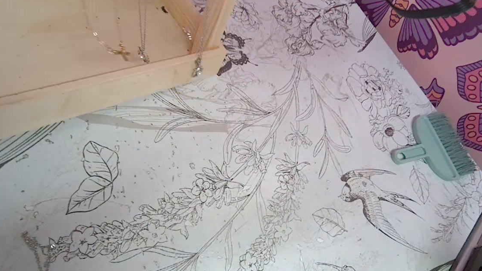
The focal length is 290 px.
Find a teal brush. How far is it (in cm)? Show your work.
Position in the image: (438, 148)
Edge pixels: (413, 126), (444, 179)
Apparent size = sqrt((444 - 413)^2 + (179 - 126)^2) = 61 px
Actual size: about 9.9 cm
Depth = focal length * actual size / apparent size = 290 * 9.9 / 61 = 47.1 cm
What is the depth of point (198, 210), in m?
0.29
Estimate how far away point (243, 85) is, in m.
0.38
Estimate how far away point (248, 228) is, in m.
0.30
